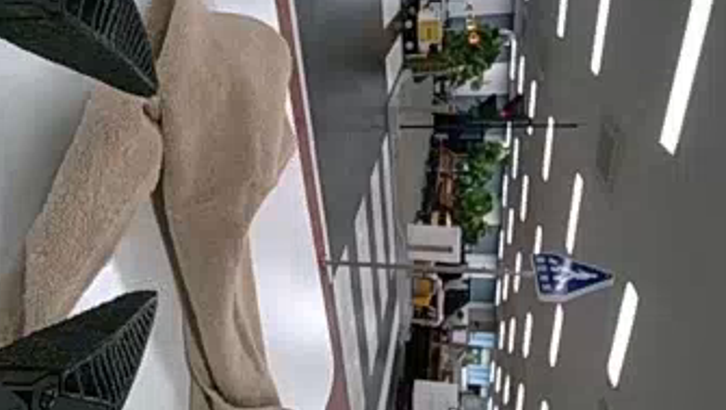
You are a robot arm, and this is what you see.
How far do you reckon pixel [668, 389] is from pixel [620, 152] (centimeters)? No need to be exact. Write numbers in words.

two hundred thirty-eight centimetres

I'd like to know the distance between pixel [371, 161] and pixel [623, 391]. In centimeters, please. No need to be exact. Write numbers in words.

three hundred forty-eight centimetres

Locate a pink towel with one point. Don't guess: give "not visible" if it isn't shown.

not visible

